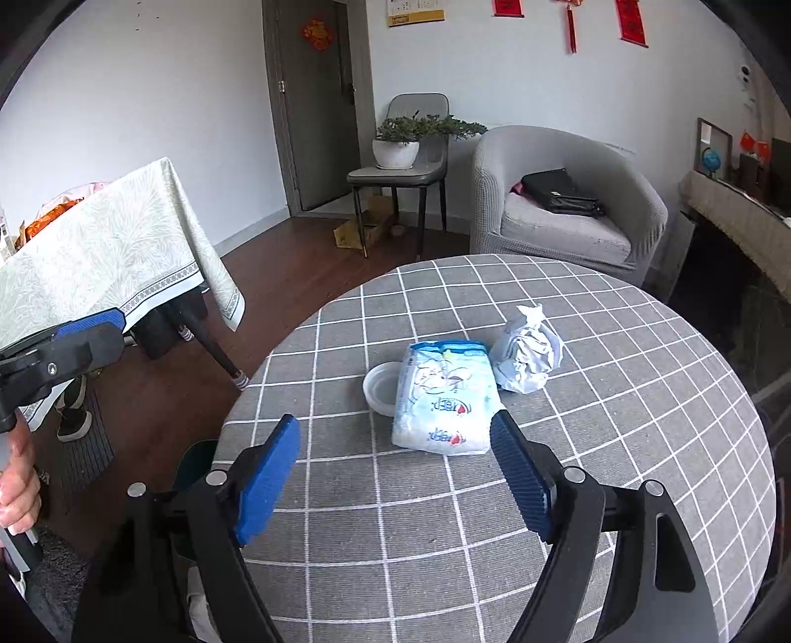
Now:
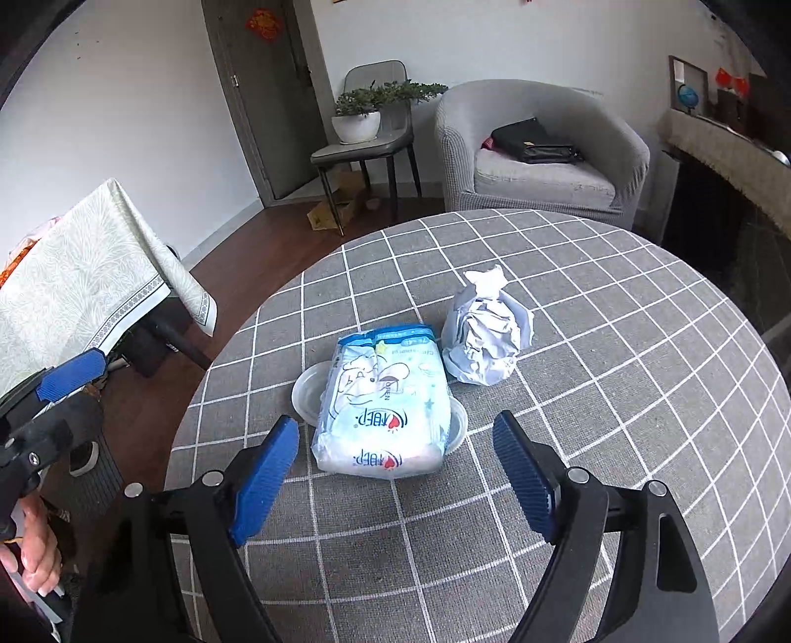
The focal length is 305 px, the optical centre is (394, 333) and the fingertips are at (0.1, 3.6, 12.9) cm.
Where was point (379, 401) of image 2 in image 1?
[449, 393]
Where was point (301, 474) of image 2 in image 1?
[366, 451]
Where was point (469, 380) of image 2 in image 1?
[511, 387]
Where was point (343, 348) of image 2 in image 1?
[415, 352]
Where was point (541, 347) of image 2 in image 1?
[561, 372]
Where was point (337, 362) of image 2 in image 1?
[411, 361]
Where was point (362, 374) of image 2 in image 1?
[434, 372]
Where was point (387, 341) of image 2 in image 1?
[452, 350]
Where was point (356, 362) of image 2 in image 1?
[428, 363]
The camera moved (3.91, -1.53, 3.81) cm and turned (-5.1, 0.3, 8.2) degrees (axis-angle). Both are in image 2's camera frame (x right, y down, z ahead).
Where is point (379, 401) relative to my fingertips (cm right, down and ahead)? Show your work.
In image 1: (449, 393)
Lens distortion: small
Corrected for the turn = (449, 393) rotated by (5.1, -0.3, -8.2) degrees = (453, 357)
Disparity in x = 453 - 379 = 74 px
Pixels from centre = 453 - 394 = 59 px
Depth = (focal length * move right - pixels from centre * move ahead) / disparity = (305 * 3.91 - 59 * 3.81) / 74 = (1192.55 - 224.79) / 74 = 967.76 / 74 = 13.1 cm
Right of the camera = (x - centre x) * depth / focal length = (379 - 394) * 13.1 / 305 = -0.6 cm
Down from the camera = (y - centre y) * depth / focal length = (401 - 333) * 13.1 / 305 = 2.9 cm
From the fingertips = (right, down, depth) - fingertips = (-0.6, 2.9, 13.1) - (0.1, 3.6, 12.9) = (-0.7, -0.7, 0.2) cm
Between the fingers? yes
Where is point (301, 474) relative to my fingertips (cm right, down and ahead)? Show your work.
In image 1: (366, 451)
Lens distortion: too large to triangulate
Depth ~ 13.8 cm
Right of the camera ~ -4.7 cm
Down from the camera ~ 7.1 cm
From the fingertips = (right, down, depth) - fingertips = (-4.7, 7.1, 13.8) - (0.1, 3.6, 12.9) = (-4.8, 3.5, 0.9) cm
Between the fingers? no
